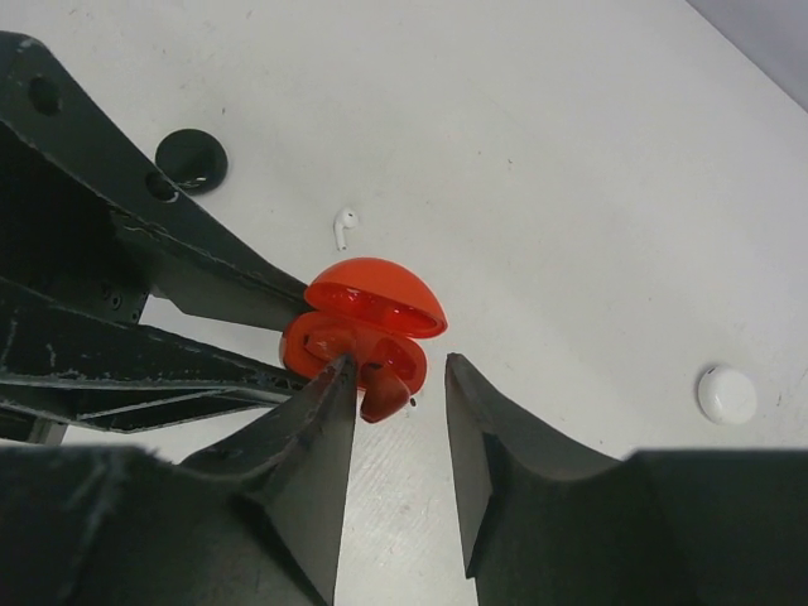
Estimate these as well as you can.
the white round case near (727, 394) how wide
4.8 cm.
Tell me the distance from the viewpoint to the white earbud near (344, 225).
37.7 cm.
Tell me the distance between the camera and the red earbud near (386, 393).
15.9 cm.
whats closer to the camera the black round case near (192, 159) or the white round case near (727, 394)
The black round case.
